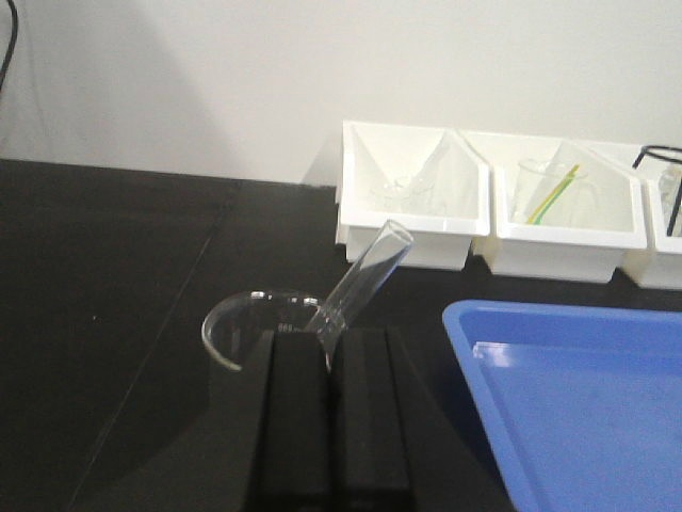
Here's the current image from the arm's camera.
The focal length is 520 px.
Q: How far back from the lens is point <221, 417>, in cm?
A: 8.2
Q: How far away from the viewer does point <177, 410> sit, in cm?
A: 35.3
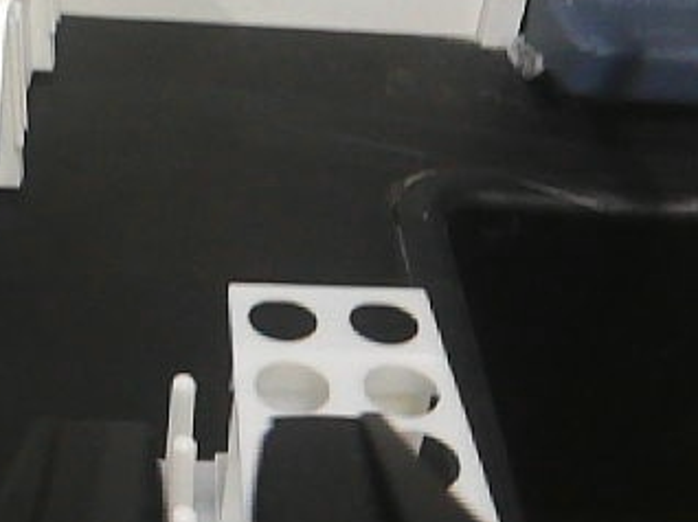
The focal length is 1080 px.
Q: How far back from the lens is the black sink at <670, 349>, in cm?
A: 67.5
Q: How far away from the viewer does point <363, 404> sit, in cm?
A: 33.5
